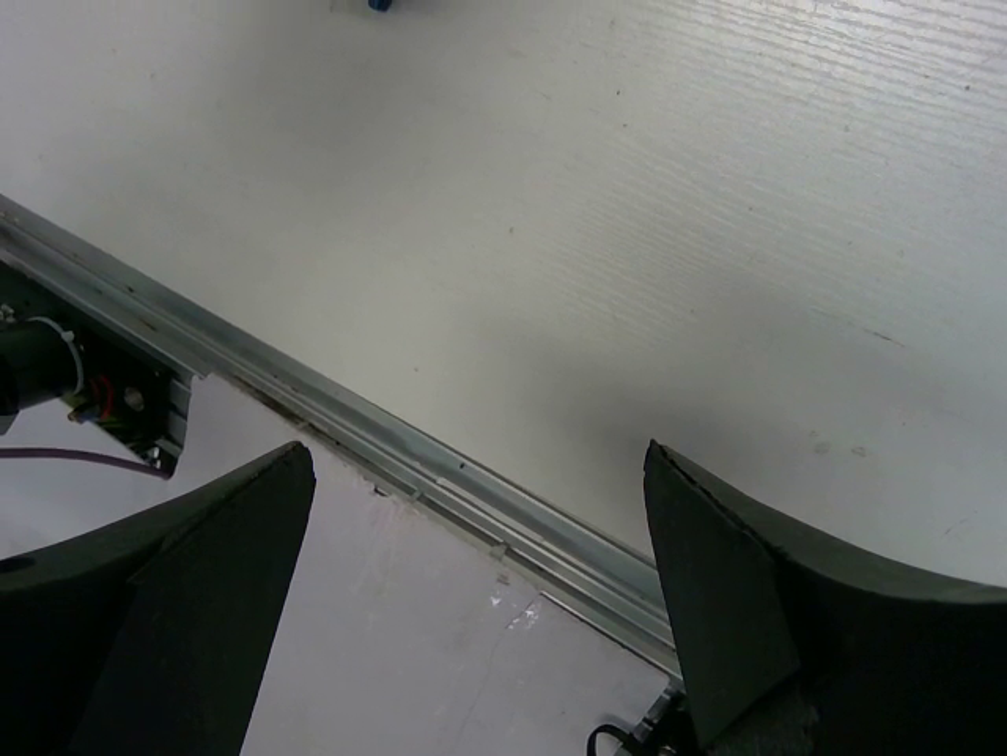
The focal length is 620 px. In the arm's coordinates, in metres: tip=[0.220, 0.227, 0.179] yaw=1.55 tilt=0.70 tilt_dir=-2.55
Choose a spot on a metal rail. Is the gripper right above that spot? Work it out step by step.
Metal rail: at (394, 443)
Going straight down, the gripper lands at: (644, 319)
Gap right in the image: about -0.155 m
Gap up in the image: about -0.100 m
Image right, in the arm's axes = (cos(yaw), sin(yaw)) = (cos(1.55), sin(1.55)) = (0.021, 1.000)
Image up, in the arm's axes = (-sin(yaw), cos(yaw)) = (-1.000, 0.021)
Move = gap right * image right + gap up * image up = -0.155 * (0.021, 1.000) + (-0.100) * (-1.000, 0.021) = (0.097, -0.157) m
New position = tip + move = (0.220, 0.227) + (0.097, -0.157) = (0.317, 0.070) m
Length of the move = sqrt(0.097^2 + (-0.157)^2) = 0.185 m
Lined up (within 0.02 m)? 0.185 >= 0.02, so no
